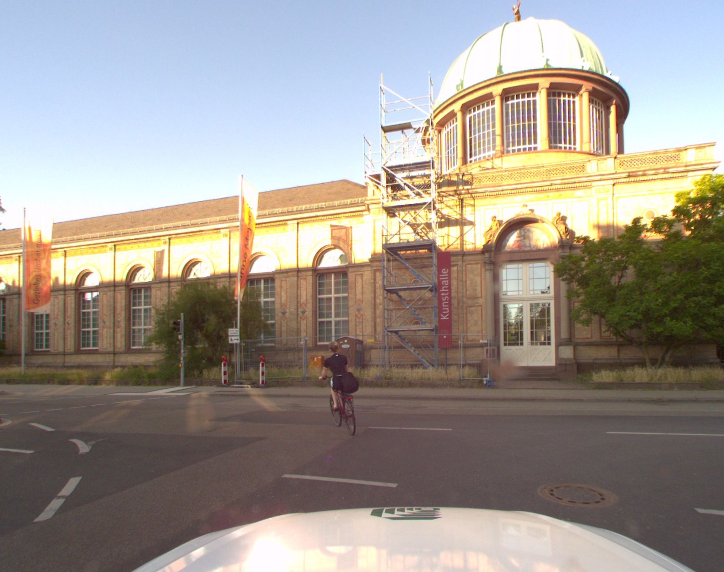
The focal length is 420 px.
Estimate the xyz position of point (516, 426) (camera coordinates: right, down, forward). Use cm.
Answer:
(319, 283, 813)

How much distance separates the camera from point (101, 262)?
32.8 m

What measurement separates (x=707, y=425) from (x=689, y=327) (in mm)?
8145

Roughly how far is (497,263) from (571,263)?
5.00 m

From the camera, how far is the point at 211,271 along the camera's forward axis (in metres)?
28.9

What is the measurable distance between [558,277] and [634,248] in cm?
292

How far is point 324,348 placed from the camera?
980 inches

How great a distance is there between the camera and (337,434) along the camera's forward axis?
25.4ft

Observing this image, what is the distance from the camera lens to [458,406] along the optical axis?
39.9ft

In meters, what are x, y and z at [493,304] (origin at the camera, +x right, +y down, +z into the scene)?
(6.66, 0.93, 20.75)

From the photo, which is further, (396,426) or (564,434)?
(396,426)

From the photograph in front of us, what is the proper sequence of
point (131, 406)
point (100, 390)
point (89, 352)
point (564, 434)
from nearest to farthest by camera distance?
point (564, 434)
point (131, 406)
point (100, 390)
point (89, 352)

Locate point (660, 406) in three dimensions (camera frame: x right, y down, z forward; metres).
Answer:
(8.81, 3.44, 11.37)

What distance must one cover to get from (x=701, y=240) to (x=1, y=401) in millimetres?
26694

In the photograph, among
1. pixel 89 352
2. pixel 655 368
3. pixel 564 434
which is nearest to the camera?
pixel 564 434

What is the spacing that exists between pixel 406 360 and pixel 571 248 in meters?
9.88

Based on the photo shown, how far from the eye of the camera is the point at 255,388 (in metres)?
19.1

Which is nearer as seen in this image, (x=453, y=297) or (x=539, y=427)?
(x=539, y=427)

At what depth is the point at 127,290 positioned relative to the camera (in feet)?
104

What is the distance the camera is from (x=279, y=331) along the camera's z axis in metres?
26.3

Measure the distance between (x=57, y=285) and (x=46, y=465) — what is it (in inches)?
1321

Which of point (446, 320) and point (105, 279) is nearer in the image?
point (446, 320)

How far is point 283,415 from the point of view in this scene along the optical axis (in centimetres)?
1079
